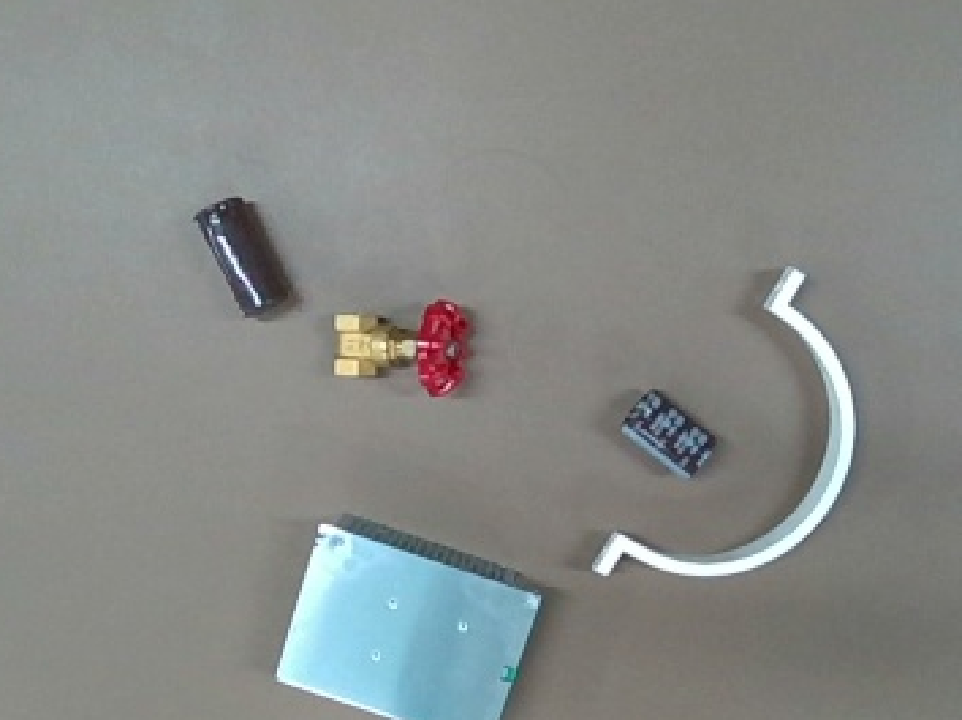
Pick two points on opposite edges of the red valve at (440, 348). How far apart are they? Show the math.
Actual span ≈ 5.2 cm
Edge pixels: (435, 395), (447, 298)
Span in the image = √((447 - 435)² + (395 - 298)²) = 98 px
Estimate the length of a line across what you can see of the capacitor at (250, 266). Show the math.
Actual span ≈ 6.5 cm
Edge pixels: (218, 202), (273, 311)
Span in the image = √((273 - 218)² + (311 - 202)²) = 122 px
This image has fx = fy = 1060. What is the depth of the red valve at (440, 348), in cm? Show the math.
Distance from the camera = focal length × actual span / span in the image = 1060 × 5.2 / 98 = 56.2 cm
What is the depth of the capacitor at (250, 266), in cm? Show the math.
Distance from the camera = focal length × actual span / span in the image = 1060 × 6.5 / 122 = 56.5 cm
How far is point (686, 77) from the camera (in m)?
0.57
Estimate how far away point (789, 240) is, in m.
0.58
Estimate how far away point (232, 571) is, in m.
0.63
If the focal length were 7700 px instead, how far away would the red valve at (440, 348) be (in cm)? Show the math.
Distance from the camera = focal length × actual span / span in the image = 7700 × 5.2 / 98 = 408.6 cm
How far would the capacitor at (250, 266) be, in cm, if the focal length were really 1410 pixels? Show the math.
Distance from the camera = focal length × actual span / span in the image = 1410 × 6.5 / 122 = 75.1 cm
